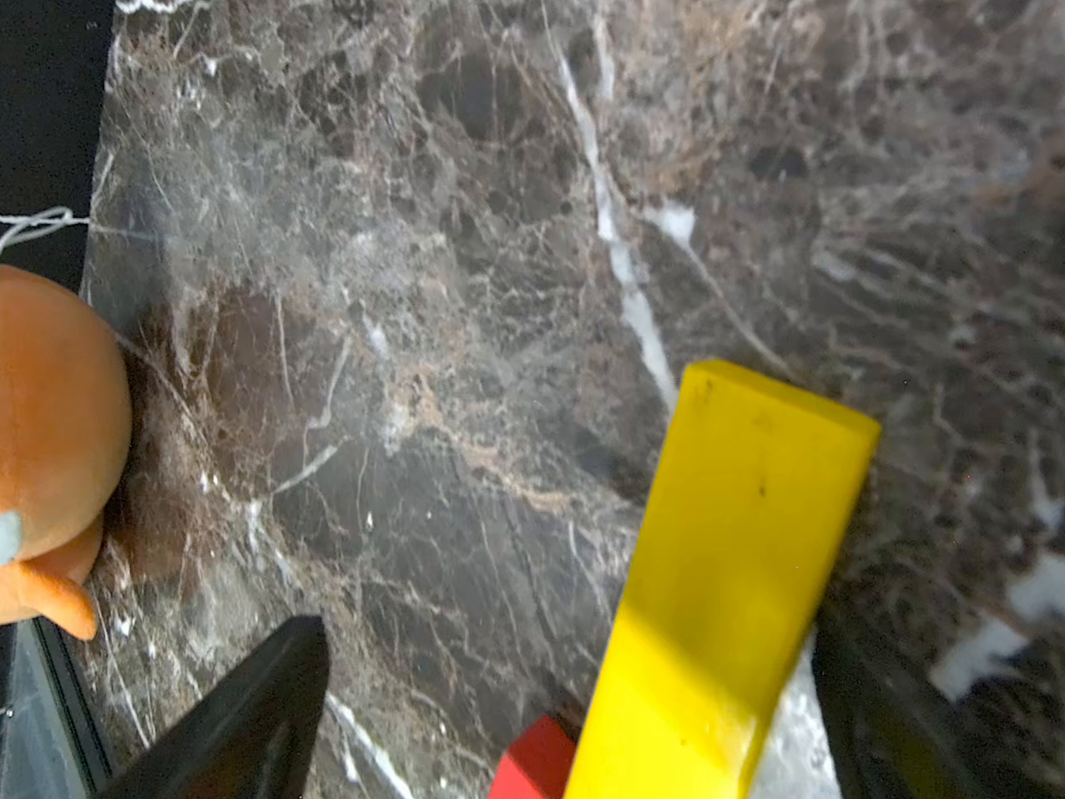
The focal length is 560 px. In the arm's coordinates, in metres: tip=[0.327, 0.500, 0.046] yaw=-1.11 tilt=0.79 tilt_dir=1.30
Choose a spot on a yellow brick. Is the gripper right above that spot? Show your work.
Yellow brick: at (724, 565)
Spot straight below the gripper: (608, 609)
Error right in the picture ≈ 0.022 m
Error up in the picture ≈ 0.013 m
Picture right, in the arm's axes = (cos(yaw), sin(yaw)) = (cos(-1.11), sin(-1.11)) = (0.445, -0.896)
Picture up, in the arm's axes = (-sin(yaw), cos(yaw)) = (0.896, 0.445)
Move = error right × picture right + error up × picture up = 0.022 × (0.445, -0.896) + 0.013 × (0.896, 0.445) = (0.021, -0.014) m
Goal = tip + move = (0.327, 0.500) + (0.021, -0.014) = (0.348, 0.486) m
Length of the move = √(0.021² + (-0.014)²) = 0.025 m
Lined up (within 0.02 m)? 0.025 ≥ 0.02, so no
